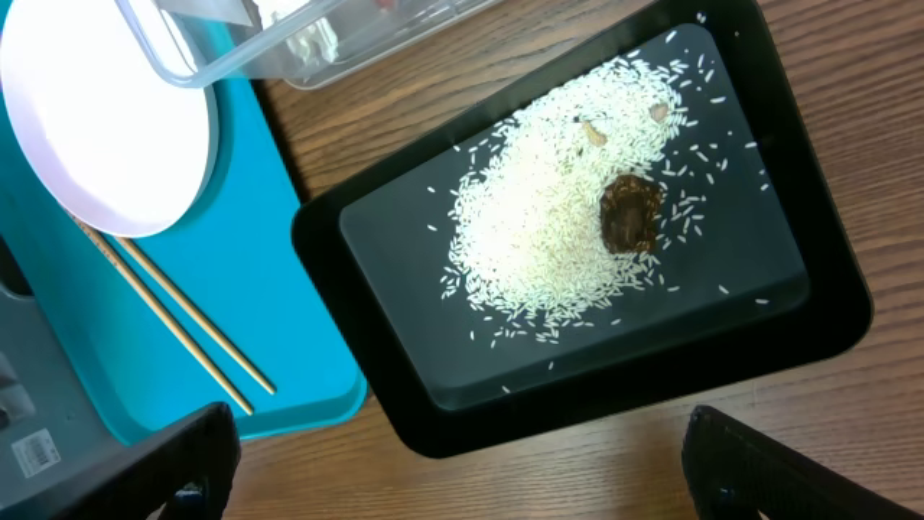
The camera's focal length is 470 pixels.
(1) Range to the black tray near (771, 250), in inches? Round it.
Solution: approximately 10 in
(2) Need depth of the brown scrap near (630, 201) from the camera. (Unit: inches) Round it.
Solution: approximately 10 in
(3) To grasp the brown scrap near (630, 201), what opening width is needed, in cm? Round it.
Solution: approximately 3 cm
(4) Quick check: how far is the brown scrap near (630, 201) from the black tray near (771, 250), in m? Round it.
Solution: approximately 0.08 m
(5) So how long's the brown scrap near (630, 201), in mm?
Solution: approximately 43 mm
